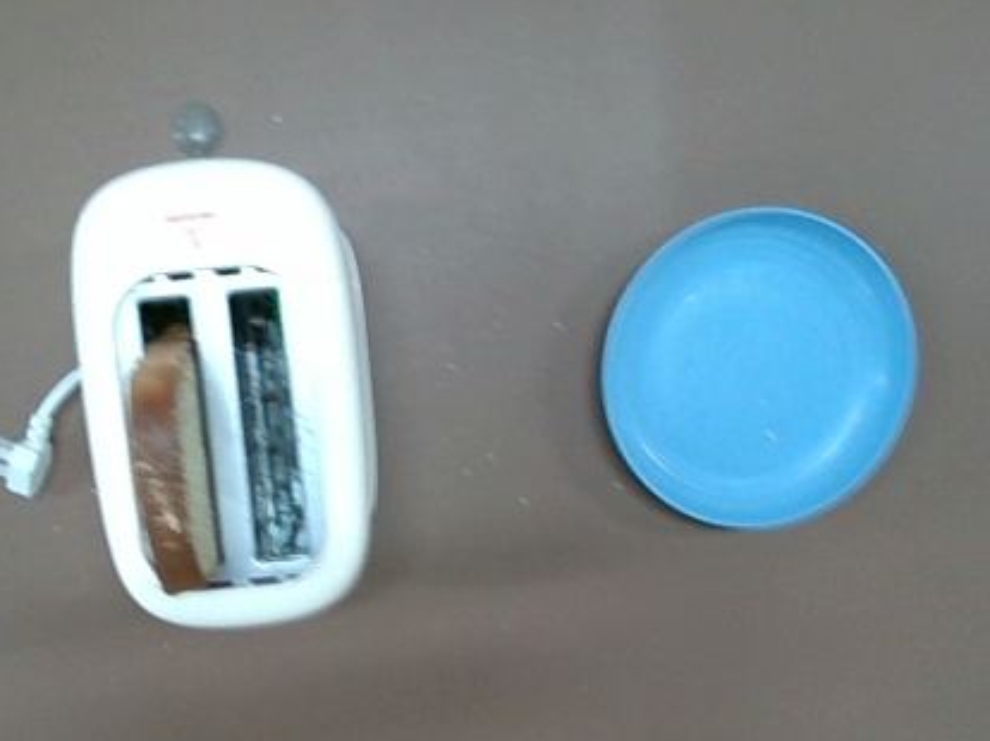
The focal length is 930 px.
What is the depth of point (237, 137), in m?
0.571
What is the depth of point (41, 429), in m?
0.579
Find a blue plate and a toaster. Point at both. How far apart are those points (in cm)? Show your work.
Blue plate: at (761, 369), depth ≈ 59.5 cm
Toaster: at (230, 388), depth ≈ 44.1 cm
Gap in the image plane ≈ 31.7 cm
Depth gap = 59.5 - 44.1 = 15.4 cm
Total distance = sqrt(gap in the image plane^2 + depth gap^2) = sqrt(31.7^2 + 15.4^2) = 35.2 cm
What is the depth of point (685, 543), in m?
0.620
